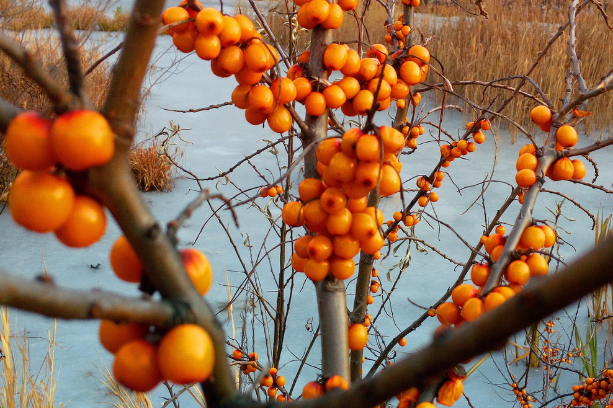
1. I want to know how far the cluster of orange berries at pixel (x=345, y=201) is from the camera. Report lengths in millimeters.
153mm
2. If you measured straight from the yellow-orange fruit at pixel (x=82, y=139) to the cluster of orange berries at pixel (x=345, y=201) with a ruler, what would you get (millimeters)?
76mm
3. length the cluster of orange berries at pixel (x=345, y=201) please
Report lengths in millimeters.
38mm
